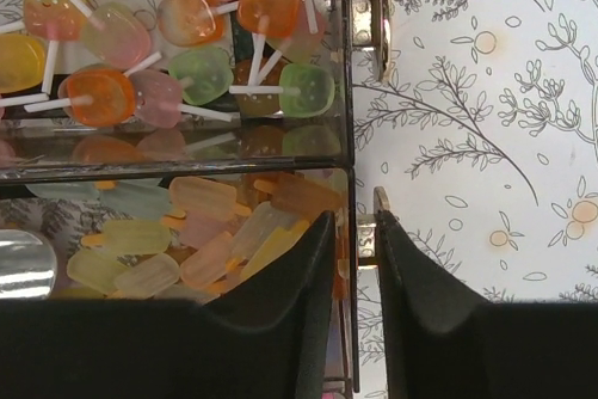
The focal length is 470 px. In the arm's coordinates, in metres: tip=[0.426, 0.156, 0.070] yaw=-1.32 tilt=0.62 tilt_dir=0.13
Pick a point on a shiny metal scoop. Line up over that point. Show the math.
Shiny metal scoop: at (16, 259)
Going straight down, the gripper lands at: (346, 171)
Error right in the image ≈ -0.139 m
Error up in the image ≈ -0.032 m
Image right, in the arm's axes = (cos(yaw), sin(yaw)) = (cos(-1.32), sin(-1.32)) = (0.248, -0.969)
Image up, in the arm's axes = (-sin(yaw), cos(yaw)) = (0.969, 0.248)
Move = error right * image right + error up * image up = -0.139 * (0.248, -0.969) + (-0.032) * (0.969, 0.248) = (-0.065, 0.127) m
Goal = tip + move = (0.426, 0.156) + (-0.065, 0.127) = (0.361, 0.283) m
Length of the move = sqrt((-0.065)^2 + 0.127^2) = 0.143 m
Lined up to begin with (within 0.02 m)? 0.143 >= 0.02, so no
